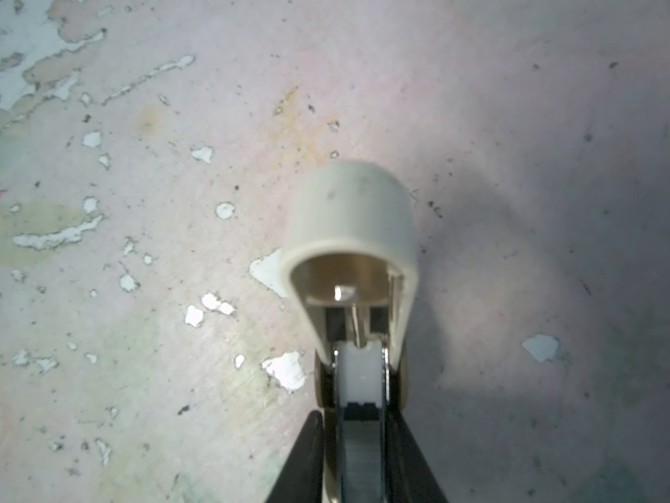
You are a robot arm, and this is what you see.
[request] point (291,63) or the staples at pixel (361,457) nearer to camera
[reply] The staples at pixel (361,457)
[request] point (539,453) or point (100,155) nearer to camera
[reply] Point (539,453)
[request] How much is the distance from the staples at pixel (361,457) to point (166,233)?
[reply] About 0.10 m
